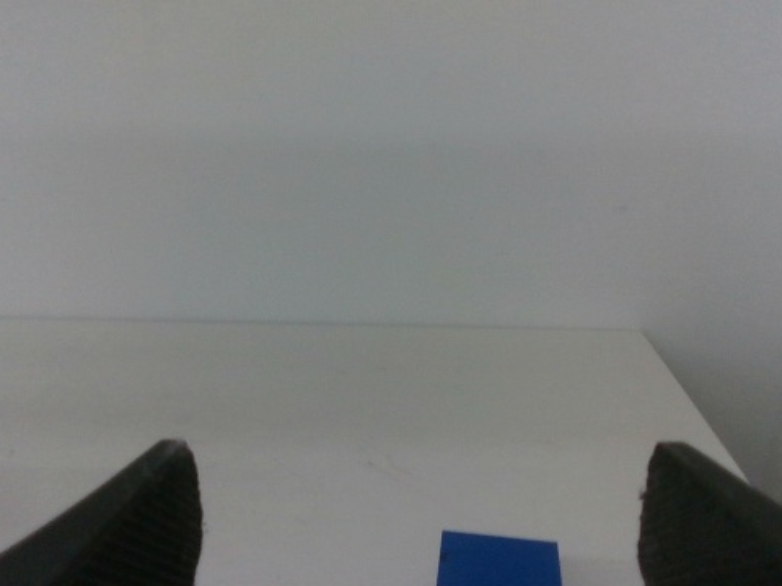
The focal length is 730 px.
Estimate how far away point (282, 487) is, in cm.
44.0
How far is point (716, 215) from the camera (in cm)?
62.1
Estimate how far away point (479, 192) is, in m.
0.623
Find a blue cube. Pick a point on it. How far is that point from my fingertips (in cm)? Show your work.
Where the fingertips would meet: at (420, 495), depth ≈ 11.9 cm
Blue cube: at (500, 559), depth ≈ 33.0 cm
Forward = object depth - fingertip depth = 33.0 - 11.9 = 21.1 cm
Right of the fingertips ≈ 4.9 cm
Down from the fingertips ≈ 8.5 cm
Total distance = sqrt(forward^2 + right^2 + down^2) = sqrt(21.1^2 + 4.9^2 + 8.5^2) = 23.3 cm
